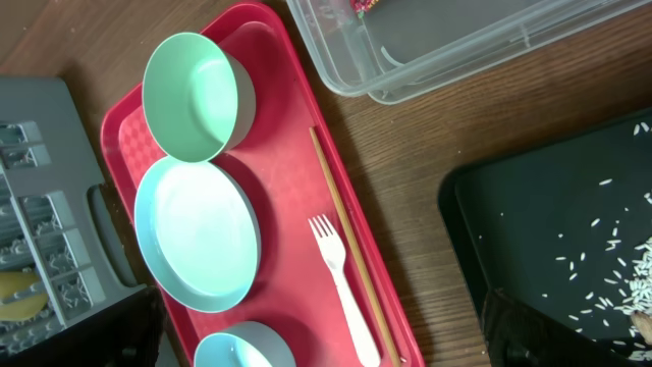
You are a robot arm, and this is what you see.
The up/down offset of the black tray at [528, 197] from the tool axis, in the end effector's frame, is 0.040 m down.
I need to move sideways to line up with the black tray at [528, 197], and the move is 0.152 m right.
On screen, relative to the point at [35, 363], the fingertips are higher.
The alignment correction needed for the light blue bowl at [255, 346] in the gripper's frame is 0.069 m left and 0.217 m down.
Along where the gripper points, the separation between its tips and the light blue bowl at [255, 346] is 0.161 m.
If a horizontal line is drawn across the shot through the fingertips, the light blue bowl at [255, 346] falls below it.
